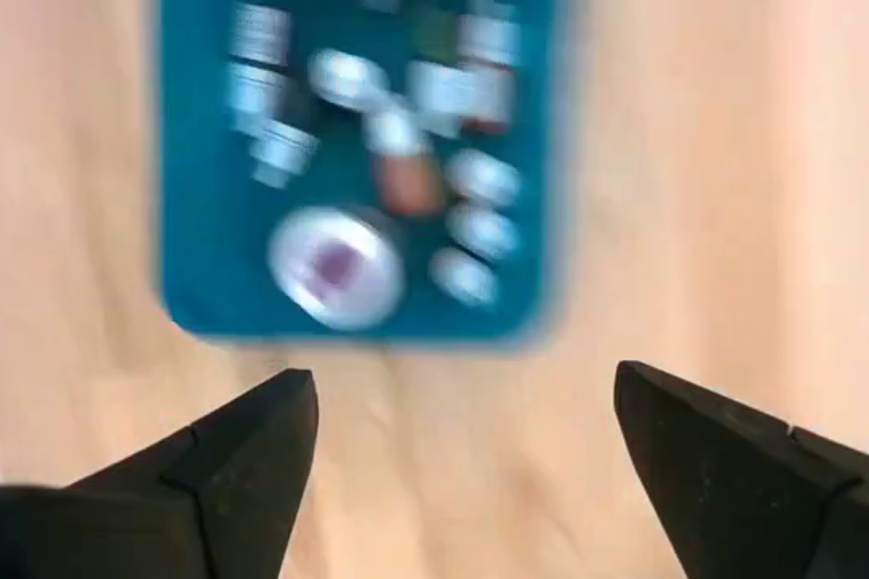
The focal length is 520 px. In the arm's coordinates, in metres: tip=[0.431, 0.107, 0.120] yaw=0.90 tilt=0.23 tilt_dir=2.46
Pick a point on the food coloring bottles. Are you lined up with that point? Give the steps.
Food coloring bottles: pixel (385, 153)
Spot straight below the gripper: (443, 298)
Gap right in the picture ~ -0.026 m
Gap up in the picture ~ 0.063 m
Picture right, in the arm's axes = (cos(yaw), sin(yaw)) = (cos(0.90), sin(0.90)) = (0.622, 0.783)
Picture up, in the arm's axes = (-sin(yaw), cos(yaw)) = (-0.783, 0.622)
Move = gap right * picture right + gap up * picture up = -0.026 * (0.622, 0.783) + 0.063 * (-0.783, 0.622) = (-0.066, 0.019) m
Target = tip + move = (0.431, 0.107) + (-0.066, 0.019) = (0.365, 0.126) m
Length of the move = sqrt((-0.066)**2 + 0.019**2) = 0.069 m
Lined up (within 0.02 m)? 0.069 >= 0.02, so no
